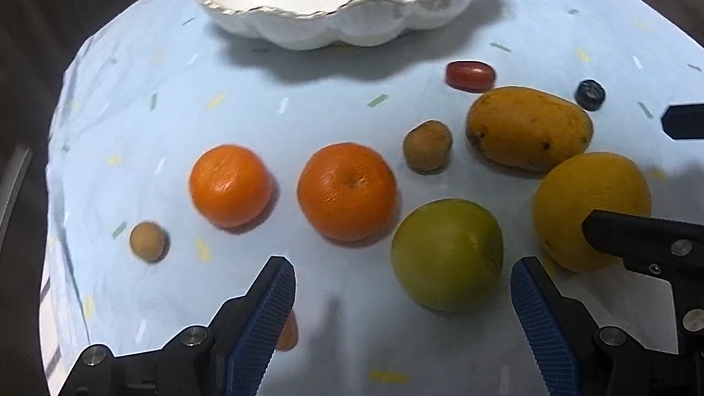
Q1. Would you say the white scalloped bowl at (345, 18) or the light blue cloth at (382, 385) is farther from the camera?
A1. The white scalloped bowl is the farther one.

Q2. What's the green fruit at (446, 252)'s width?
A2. Something like 4.6 centimetres.

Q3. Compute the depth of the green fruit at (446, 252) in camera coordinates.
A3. Its depth is about 13.9 centimetres.

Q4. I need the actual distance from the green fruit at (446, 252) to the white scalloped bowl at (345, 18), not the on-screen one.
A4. approx 14.1 centimetres

